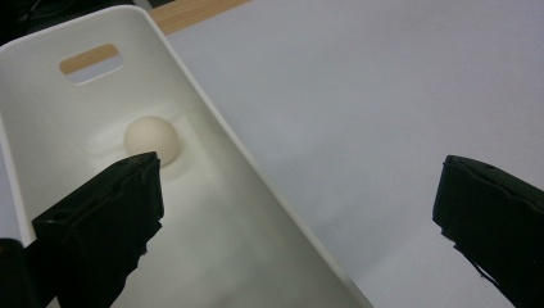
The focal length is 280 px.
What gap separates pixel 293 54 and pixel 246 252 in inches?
8.22

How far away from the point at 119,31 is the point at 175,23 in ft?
0.505

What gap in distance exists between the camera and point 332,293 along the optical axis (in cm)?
11.5

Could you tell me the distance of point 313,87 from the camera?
0.898 ft

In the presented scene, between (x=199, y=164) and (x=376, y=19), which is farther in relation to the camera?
(x=376, y=19)

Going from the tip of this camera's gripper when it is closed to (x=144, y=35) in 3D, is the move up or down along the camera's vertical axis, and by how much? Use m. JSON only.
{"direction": "up", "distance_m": 0.094}

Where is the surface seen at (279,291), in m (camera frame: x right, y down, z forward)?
(0.005, 0.090, 0.182)

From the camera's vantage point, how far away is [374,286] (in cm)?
18.1

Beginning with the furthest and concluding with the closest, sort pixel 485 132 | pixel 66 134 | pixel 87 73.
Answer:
pixel 87 73, pixel 485 132, pixel 66 134

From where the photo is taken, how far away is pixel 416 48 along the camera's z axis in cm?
30.1

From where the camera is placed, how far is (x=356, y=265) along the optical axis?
0.189 metres

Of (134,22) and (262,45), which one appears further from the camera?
(262,45)

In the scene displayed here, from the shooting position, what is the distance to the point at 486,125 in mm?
247

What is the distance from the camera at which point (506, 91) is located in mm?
266

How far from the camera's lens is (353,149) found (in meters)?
0.236

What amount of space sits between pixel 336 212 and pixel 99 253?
172 mm

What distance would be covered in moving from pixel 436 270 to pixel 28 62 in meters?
0.304

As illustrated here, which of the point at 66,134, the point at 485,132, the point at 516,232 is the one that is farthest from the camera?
the point at 485,132

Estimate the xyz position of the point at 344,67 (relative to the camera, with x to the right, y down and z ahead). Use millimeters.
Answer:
(75, -90, 288)

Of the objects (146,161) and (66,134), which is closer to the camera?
(146,161)

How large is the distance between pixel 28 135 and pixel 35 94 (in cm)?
4.5

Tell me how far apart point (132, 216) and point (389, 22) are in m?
0.351

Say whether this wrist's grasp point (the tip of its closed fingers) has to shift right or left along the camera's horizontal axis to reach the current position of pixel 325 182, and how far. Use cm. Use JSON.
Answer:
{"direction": "right", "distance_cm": 3.2}

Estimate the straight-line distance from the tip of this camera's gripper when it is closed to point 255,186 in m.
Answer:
0.034

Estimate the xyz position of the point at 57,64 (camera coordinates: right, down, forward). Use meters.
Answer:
(-0.150, -0.063, 0.193)

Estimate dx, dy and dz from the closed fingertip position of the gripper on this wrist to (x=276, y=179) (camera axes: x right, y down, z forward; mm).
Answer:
(-6, 12, 110)

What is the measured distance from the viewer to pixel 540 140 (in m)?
0.237
